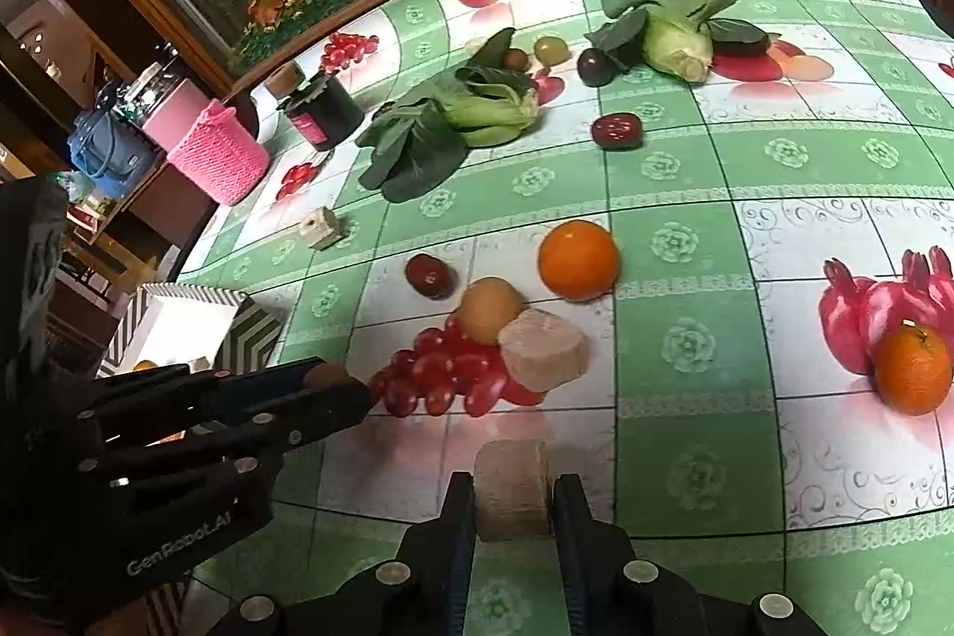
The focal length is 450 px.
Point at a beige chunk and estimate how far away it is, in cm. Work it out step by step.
Position in the image: (546, 350)
Edges: (527, 308), (561, 384)
Apparent size = sqrt((561 - 527)^2 + (384 - 308)^2) = 83 px
Real size ≈ 3.2 cm
Distance from the camera = focal length * real size / apparent size = 450 * 3.2 / 83 = 17.3 cm
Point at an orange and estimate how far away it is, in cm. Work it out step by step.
Position in the image: (579, 256)
Edges: (539, 273), (616, 247)
Apparent size = sqrt((616 - 539)^2 + (273 - 247)^2) = 81 px
Real size ≈ 3.2 cm
Distance from the camera = focal length * real size / apparent size = 450 * 3.2 / 81 = 17.8 cm
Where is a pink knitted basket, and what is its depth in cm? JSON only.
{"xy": [219, 157], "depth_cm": 34.6}
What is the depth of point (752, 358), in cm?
14.9
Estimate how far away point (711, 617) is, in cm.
6.7
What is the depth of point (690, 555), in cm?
13.0
